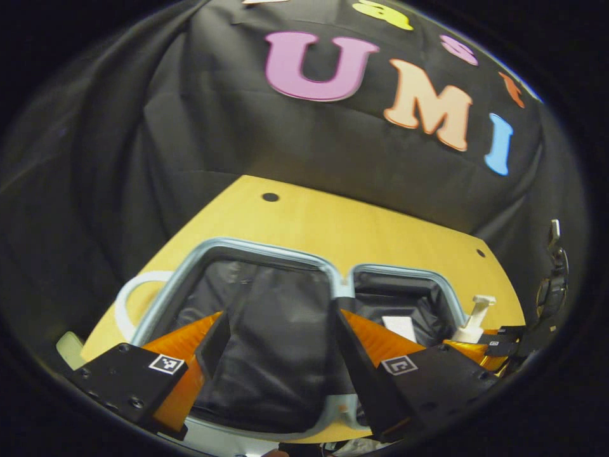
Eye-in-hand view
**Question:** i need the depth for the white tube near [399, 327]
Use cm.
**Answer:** Roughly 28 cm.

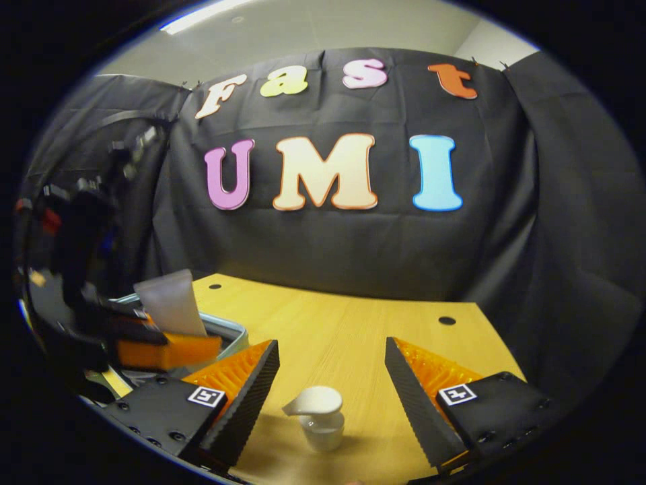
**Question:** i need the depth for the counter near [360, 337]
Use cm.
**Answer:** Roughly 50 cm.

